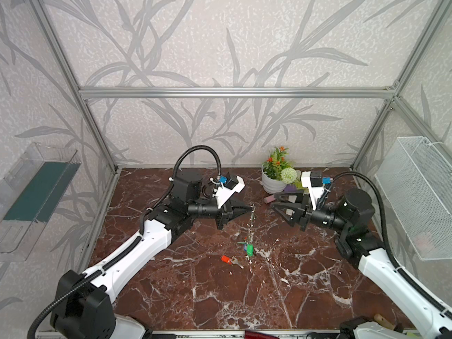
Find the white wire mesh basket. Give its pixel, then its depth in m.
(439, 214), 0.652 m
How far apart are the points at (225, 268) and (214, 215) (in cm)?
32.8
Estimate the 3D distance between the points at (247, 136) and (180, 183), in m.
0.658
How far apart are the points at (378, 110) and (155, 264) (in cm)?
108.2
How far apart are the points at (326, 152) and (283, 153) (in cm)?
33.2
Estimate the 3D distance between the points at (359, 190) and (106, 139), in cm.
103.9
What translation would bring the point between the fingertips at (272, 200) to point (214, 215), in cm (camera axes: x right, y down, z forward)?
-15.6, 3.9, -1.7
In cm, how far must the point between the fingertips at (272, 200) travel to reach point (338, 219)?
16.6
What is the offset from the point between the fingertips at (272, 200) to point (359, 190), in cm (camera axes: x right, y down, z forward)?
17.8, -2.8, -10.3
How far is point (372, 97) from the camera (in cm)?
99.9
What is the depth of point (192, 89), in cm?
97.8
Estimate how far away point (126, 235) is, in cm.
100.3
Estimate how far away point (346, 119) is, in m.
1.097
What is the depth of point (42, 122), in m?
0.809
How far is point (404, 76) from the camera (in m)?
0.912
